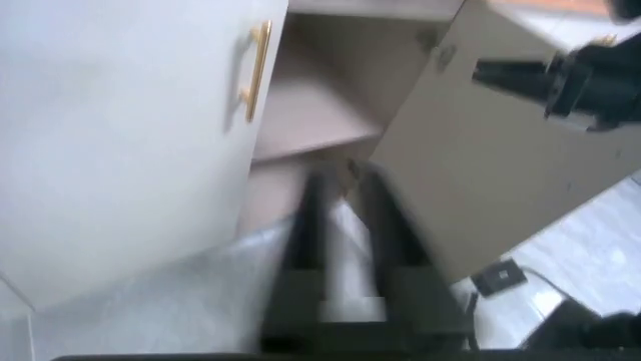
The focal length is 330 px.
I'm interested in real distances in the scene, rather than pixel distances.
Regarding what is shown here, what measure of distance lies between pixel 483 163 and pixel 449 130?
0.312 ft

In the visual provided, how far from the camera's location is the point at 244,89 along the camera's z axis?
45.4 cm

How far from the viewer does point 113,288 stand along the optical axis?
787 mm

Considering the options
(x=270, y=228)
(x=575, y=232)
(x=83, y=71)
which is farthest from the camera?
(x=575, y=232)

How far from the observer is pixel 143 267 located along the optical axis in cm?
69.8

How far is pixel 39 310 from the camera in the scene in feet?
2.02

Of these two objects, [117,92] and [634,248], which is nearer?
[117,92]

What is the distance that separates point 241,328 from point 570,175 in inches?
30.73

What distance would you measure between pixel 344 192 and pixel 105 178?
2.225 ft

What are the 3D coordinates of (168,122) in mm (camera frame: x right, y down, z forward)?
(-199, -84, 430)

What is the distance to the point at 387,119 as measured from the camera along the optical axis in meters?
0.80

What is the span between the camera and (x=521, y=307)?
1065 mm

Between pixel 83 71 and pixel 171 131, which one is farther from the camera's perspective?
pixel 171 131

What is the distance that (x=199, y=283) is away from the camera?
34.12 inches

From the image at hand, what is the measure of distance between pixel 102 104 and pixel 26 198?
0.564 feet

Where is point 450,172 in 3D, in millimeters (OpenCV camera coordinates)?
(286, -28, 711)

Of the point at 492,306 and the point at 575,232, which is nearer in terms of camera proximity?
the point at 492,306

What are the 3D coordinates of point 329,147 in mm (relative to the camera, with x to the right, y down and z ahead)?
(31, -119, 1027)

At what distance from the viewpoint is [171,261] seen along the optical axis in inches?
29.38

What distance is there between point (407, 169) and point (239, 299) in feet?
1.82

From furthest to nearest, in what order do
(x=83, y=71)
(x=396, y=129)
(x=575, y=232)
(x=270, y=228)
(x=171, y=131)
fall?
(x=575, y=232), (x=270, y=228), (x=396, y=129), (x=171, y=131), (x=83, y=71)

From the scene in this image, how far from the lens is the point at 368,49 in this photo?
79.4 cm

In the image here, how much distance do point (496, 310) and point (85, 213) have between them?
3.624ft
